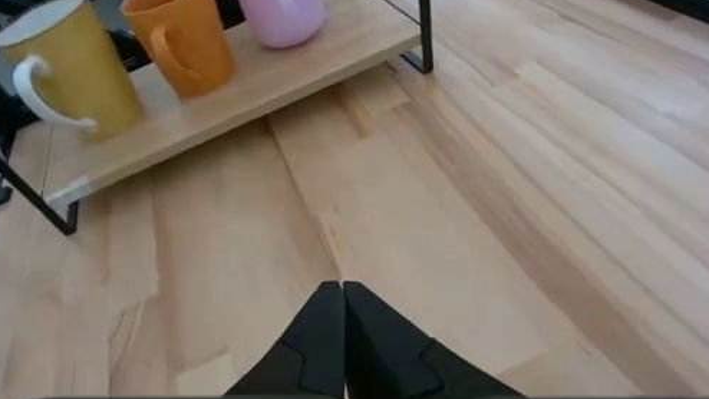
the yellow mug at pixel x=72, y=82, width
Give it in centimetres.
I'd say 10 centimetres.
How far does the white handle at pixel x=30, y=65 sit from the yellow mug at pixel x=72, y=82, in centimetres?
Around 4 centimetres.
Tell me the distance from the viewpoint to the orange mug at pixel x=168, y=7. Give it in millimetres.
Its depth is about 410 millimetres.
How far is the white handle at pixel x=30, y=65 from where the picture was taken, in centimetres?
Roughly 40 centimetres.
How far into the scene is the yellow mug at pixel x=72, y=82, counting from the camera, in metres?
It's 0.43 metres away.
